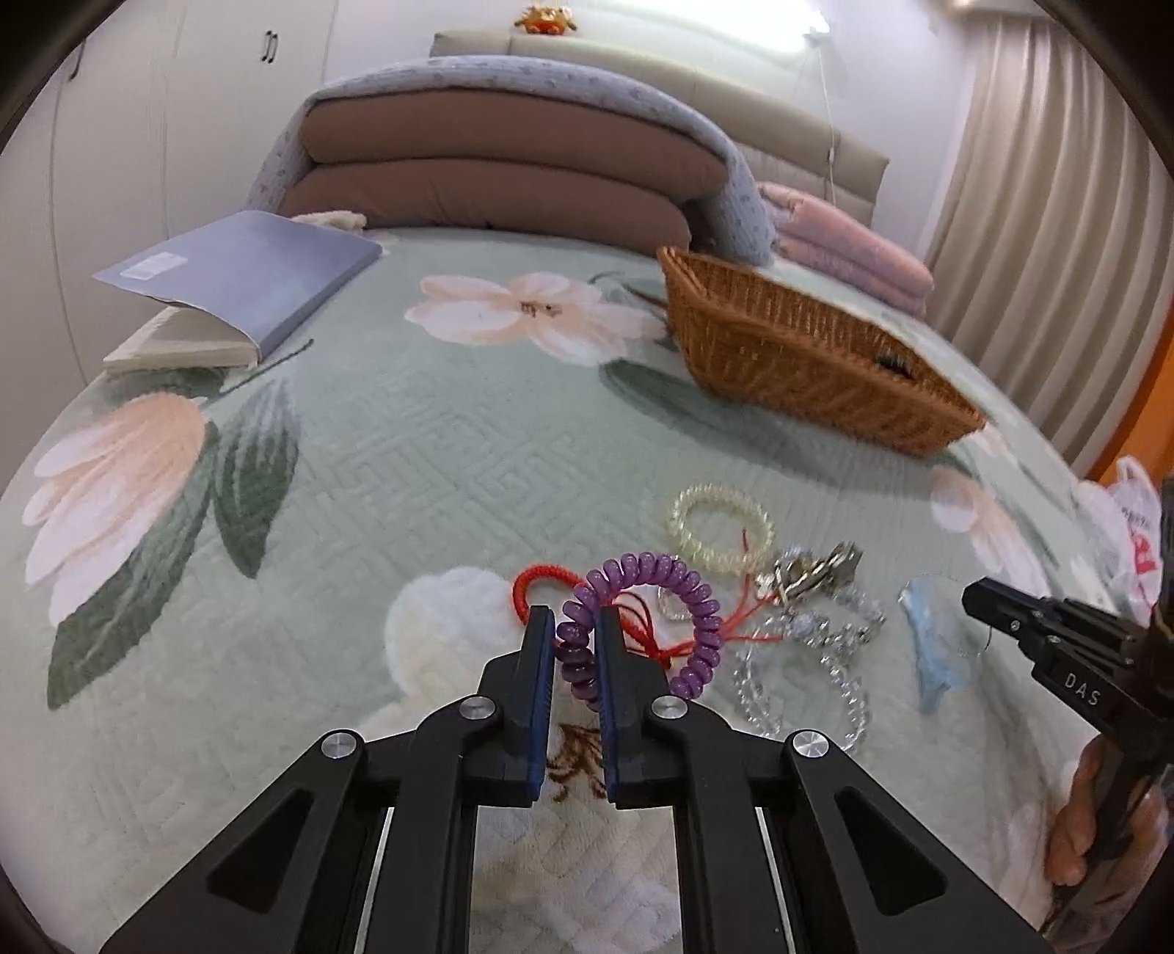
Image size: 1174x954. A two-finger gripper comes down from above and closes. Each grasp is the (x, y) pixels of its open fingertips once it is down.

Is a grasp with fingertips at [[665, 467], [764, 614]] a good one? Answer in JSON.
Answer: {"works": true}

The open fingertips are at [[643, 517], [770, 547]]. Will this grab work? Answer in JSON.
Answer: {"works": false, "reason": "slips"}

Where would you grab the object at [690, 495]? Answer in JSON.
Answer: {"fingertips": [[632, 533], [792, 528]]}

